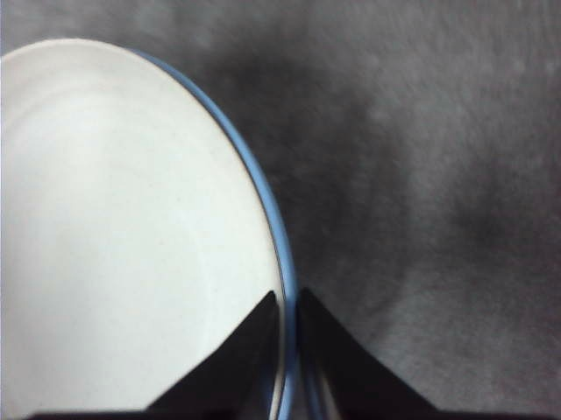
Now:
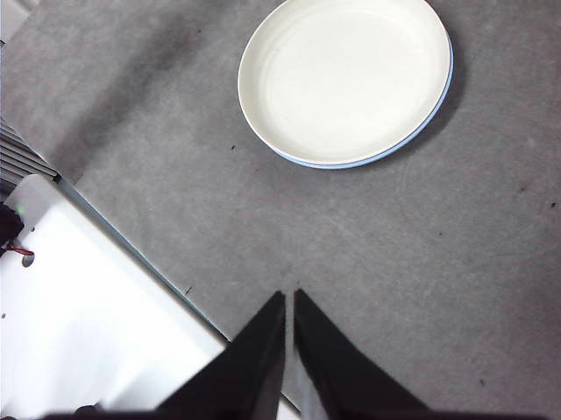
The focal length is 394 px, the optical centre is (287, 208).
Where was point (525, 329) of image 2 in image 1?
out of view
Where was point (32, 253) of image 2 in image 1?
out of view
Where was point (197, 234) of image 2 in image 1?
out of view
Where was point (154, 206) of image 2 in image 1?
out of view
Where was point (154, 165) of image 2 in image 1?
out of view
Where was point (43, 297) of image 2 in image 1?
out of view
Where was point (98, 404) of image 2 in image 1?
out of view
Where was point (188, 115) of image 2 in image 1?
out of view
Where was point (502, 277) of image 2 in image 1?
out of view
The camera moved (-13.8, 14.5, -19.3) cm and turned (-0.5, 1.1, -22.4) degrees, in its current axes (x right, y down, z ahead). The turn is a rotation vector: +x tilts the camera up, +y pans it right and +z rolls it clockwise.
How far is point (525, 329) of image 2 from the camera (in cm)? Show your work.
Same point in image 1: out of view, so can't triangulate
Depth ≈ 29.2 cm
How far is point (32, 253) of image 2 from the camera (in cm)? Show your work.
Same point in image 1: out of view, so can't triangulate
Depth ≈ 47.0 cm
